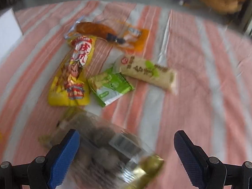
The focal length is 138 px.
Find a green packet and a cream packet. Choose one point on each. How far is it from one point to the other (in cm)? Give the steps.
Green packet: at (111, 85), depth ≈ 19.8 cm
Cream packet: at (147, 72), depth ≈ 19.8 cm
Offset across the image ≈ 5.7 cm
Depth offset = 19.8 - 19.8 = 0.0 cm
Distance = sqrt(offset across the image^2 + depth offset^2) = sqrt(5.7^2 + 0.0^2) = 5.7 cm
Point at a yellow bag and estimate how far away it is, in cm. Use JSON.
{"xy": [73, 73], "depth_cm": 19.6}
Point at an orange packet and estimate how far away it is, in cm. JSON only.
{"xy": [105, 32], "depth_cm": 26.1}
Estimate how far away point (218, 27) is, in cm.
33.9
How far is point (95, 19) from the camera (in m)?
0.32
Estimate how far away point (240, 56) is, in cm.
26.9
